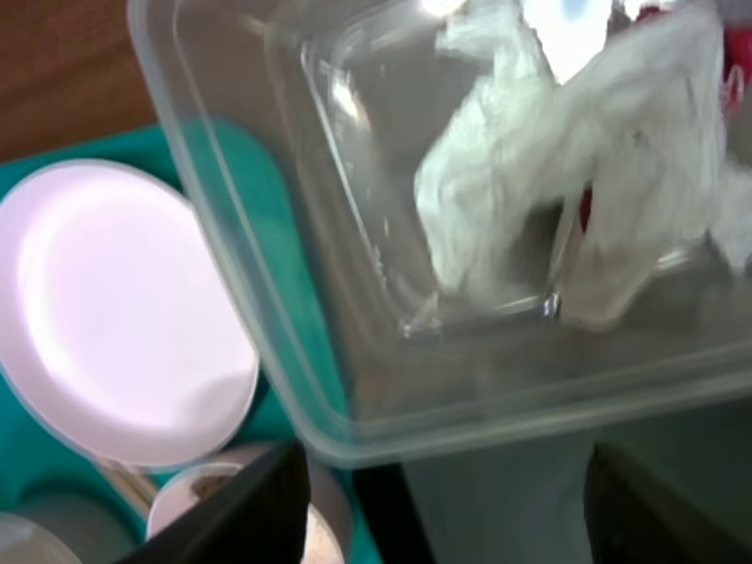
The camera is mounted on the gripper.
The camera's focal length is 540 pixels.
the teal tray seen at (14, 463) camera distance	39 cm
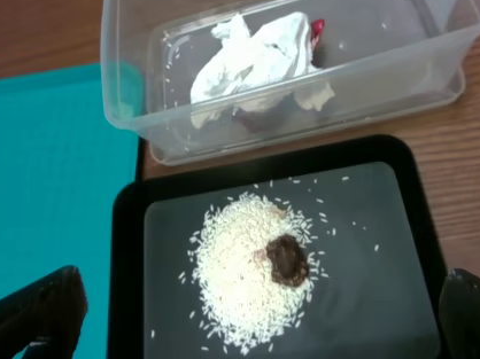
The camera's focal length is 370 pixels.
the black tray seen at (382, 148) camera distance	33 cm
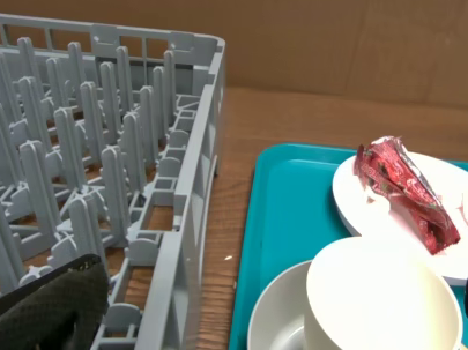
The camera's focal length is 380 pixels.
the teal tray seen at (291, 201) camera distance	38 cm
